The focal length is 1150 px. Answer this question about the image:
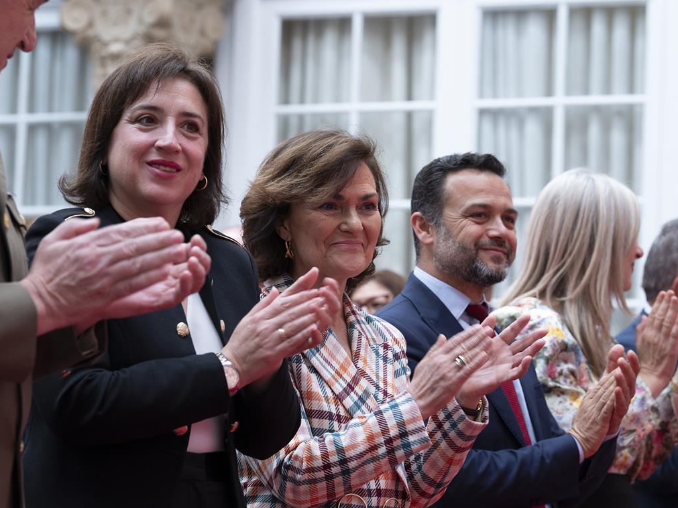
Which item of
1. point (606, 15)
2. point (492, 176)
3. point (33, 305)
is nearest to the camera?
point (33, 305)

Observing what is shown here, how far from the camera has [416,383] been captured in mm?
2904

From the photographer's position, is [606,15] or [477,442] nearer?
[477,442]

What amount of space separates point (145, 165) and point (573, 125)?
15.6ft

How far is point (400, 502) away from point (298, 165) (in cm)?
100

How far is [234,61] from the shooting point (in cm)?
752

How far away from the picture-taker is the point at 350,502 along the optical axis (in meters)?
2.93

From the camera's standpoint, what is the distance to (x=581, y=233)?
4.40 metres

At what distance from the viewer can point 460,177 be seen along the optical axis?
4133 millimetres

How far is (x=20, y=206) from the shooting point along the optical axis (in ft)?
25.7

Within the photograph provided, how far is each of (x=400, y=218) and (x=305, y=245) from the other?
156 inches

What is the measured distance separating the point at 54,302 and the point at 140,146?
3.01 ft

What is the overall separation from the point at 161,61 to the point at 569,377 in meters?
1.92

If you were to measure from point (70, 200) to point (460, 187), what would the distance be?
5.58ft

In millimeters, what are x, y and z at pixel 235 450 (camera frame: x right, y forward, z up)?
(-244, 2721, -464)

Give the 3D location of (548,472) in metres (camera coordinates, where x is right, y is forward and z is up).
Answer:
(0.64, 3.48, -0.67)

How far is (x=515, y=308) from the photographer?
4066mm

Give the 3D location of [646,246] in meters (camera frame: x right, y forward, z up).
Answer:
(1.81, 6.72, 0.04)

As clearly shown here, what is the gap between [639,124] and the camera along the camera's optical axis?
694cm

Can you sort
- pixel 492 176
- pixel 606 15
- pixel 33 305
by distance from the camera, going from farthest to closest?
pixel 606 15
pixel 492 176
pixel 33 305

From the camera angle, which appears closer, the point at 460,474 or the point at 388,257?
the point at 460,474

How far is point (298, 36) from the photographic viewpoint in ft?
24.9

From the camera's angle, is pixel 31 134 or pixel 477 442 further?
pixel 31 134
